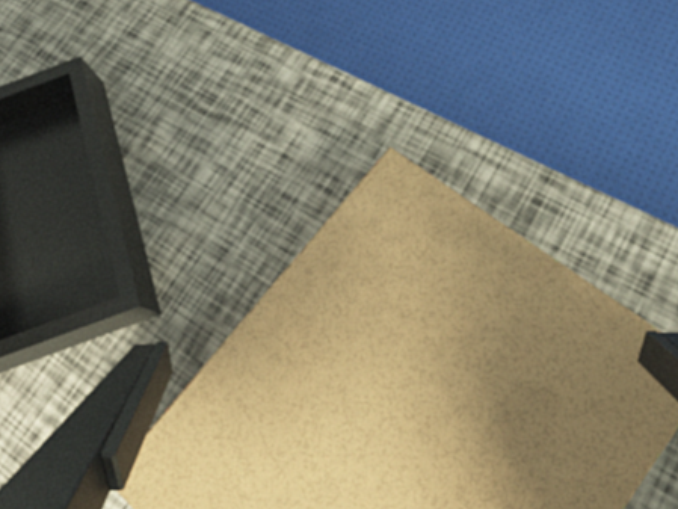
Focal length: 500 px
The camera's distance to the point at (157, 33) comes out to 18.2 cm.
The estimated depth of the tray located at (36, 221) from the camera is 16.2 cm.
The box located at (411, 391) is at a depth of 12.2 cm.
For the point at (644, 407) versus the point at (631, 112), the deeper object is the point at (631, 112).
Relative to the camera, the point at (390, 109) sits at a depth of 16.6 cm.
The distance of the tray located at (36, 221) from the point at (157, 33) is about 8.1 cm.
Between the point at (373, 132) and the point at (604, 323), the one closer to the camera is the point at (604, 323).
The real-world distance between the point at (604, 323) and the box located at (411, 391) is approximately 5.0 cm.
